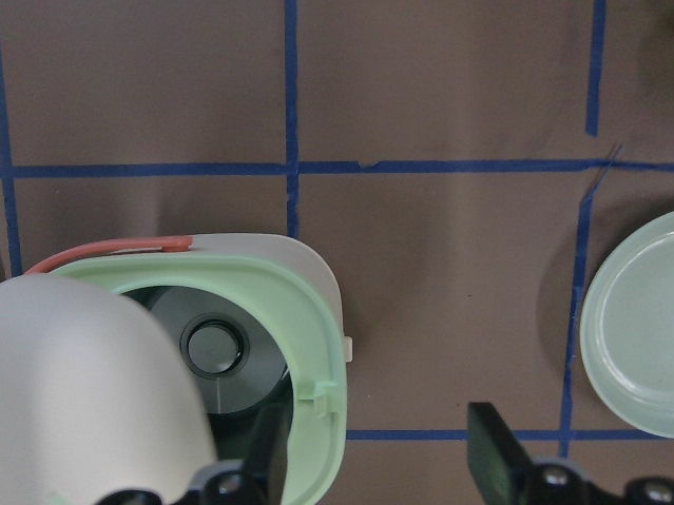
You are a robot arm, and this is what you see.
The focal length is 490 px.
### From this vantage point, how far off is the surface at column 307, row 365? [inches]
About 9.8 inches.

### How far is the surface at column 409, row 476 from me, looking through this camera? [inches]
17.6 inches or so.

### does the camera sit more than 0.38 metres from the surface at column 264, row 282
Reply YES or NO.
NO

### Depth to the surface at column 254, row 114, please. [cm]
The camera is 40.0 centimetres from the surface at column 254, row 114.

